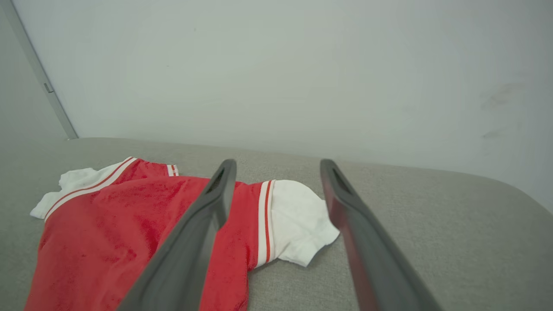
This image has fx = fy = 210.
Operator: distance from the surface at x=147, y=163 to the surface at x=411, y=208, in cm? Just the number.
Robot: 43.6
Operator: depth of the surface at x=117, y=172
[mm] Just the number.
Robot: 349
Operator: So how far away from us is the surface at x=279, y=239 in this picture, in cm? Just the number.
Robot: 23.7
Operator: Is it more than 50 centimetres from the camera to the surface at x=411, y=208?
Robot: No
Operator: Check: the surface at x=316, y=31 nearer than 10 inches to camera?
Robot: No
